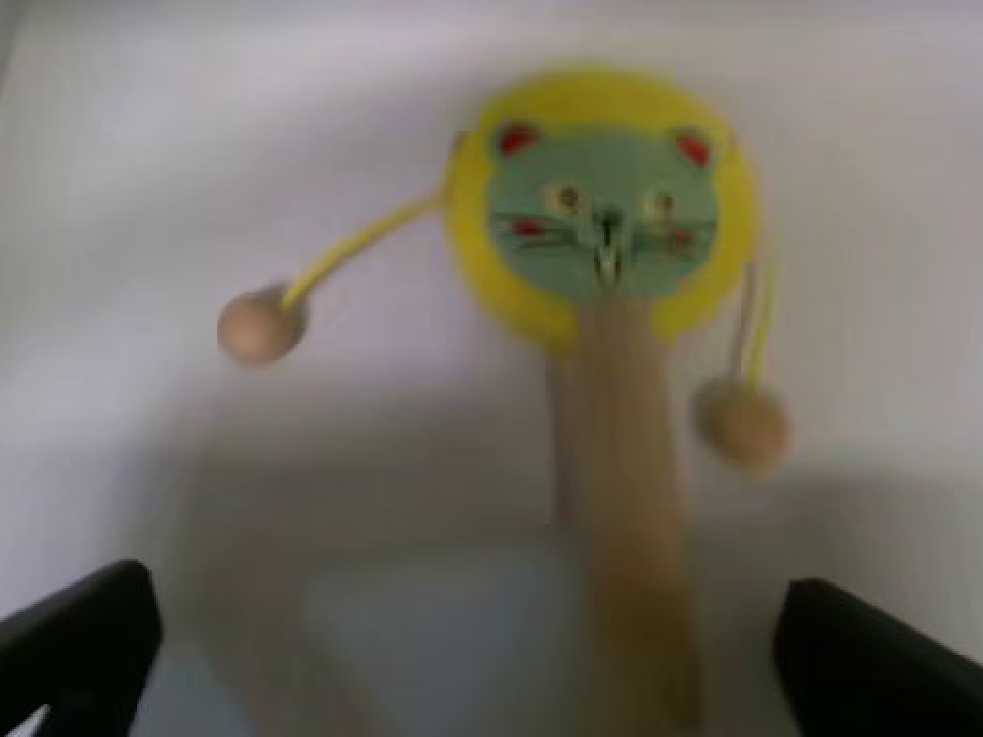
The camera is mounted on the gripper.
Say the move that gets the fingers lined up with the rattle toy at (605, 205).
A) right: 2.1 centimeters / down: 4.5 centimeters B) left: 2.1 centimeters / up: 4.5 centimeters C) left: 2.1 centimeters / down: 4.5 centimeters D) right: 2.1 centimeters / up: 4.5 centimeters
D) right: 2.1 centimeters / up: 4.5 centimeters
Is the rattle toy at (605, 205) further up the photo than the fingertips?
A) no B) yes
B) yes
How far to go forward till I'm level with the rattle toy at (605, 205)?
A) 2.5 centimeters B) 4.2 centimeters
B) 4.2 centimeters
